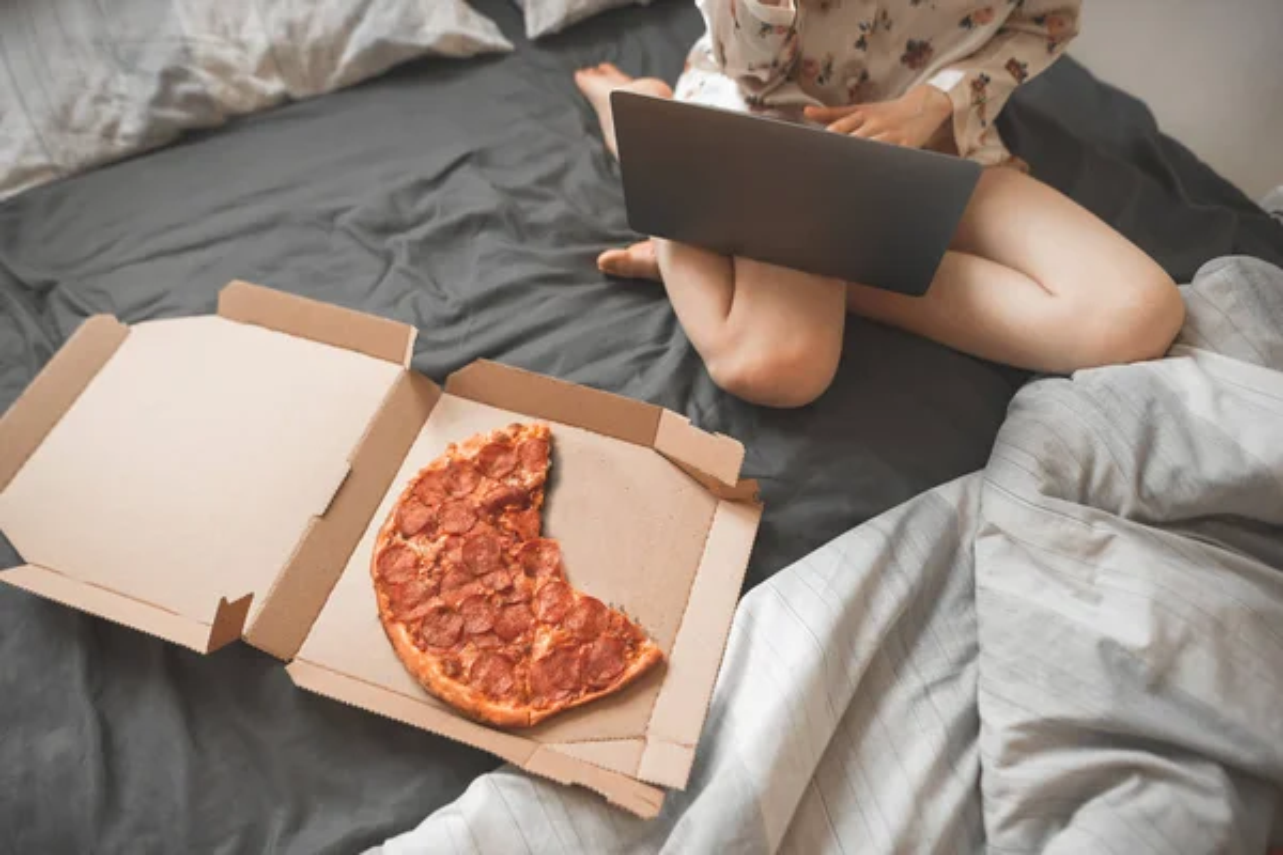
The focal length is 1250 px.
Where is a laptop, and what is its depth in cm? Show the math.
Position in the image: (787, 191)
Endpoints: (621, 152), (954, 229)
Size in the image = √((954 - 621)² + (229 - 152)²) = 342 px
True size ≈ 34.0 cm
Depth = focal length · true size / size in the image = 1250 · 34.0 / 342 = 124.3 cm
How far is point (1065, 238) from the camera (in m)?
1.381
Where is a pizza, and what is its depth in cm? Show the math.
Position in the image: (497, 588)
Endpoints: (428, 464), (561, 710)
Size in the image = √((561 - 428)² + (710 - 464)²) = 280 px
True size ≈ 27.0 cm
Depth = focal length · true size / size in the image = 1250 · 27.0 / 280 = 120.5 cm
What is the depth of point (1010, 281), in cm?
136.9
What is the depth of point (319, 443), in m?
1.313
